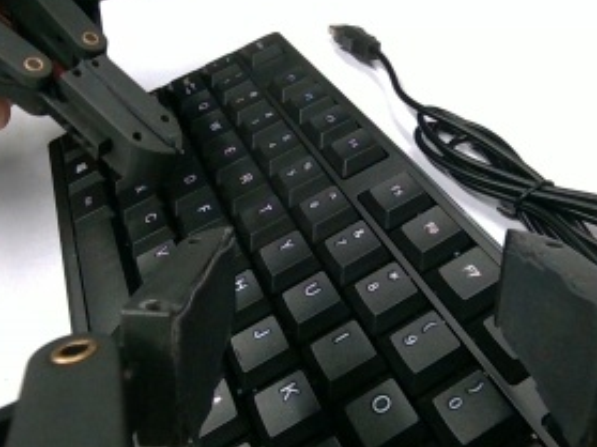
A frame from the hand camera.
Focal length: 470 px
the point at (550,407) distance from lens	7.5 cm
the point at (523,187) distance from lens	15.3 cm
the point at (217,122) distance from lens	20.1 cm
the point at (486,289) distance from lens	12.1 cm
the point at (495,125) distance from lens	19.1 cm
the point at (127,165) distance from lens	15.7 cm
